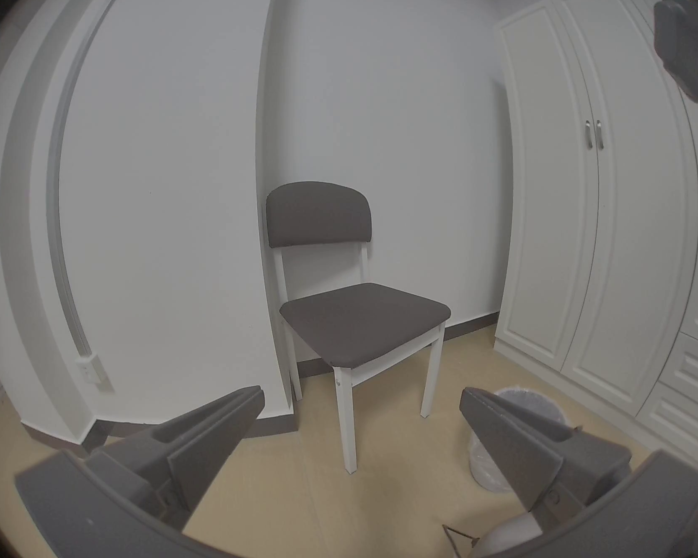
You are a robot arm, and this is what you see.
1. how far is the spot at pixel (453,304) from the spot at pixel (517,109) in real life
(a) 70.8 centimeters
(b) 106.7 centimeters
b
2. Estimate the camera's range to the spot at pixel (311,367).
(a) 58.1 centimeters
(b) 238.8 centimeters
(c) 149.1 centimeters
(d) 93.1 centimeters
d
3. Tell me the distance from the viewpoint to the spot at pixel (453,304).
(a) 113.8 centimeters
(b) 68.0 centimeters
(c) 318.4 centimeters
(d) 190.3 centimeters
a
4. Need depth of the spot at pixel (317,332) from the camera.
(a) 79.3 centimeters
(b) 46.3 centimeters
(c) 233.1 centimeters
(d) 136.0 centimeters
b
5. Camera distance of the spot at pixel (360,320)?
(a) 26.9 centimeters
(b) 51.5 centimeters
b
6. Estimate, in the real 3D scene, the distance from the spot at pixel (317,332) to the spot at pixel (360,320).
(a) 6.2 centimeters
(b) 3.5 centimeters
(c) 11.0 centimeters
c
